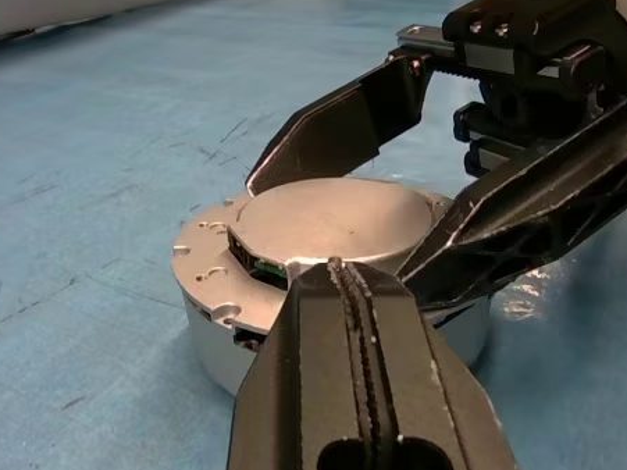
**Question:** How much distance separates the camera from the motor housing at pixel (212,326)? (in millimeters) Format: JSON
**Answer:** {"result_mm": 144}

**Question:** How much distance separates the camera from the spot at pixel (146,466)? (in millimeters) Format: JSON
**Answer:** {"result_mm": 143}

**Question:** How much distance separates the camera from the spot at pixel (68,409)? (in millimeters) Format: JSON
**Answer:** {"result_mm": 159}

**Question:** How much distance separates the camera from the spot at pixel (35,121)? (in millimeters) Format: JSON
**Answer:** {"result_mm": 372}

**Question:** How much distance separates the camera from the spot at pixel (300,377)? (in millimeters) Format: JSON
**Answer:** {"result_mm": 65}

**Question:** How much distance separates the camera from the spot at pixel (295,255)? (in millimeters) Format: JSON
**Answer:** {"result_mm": 145}

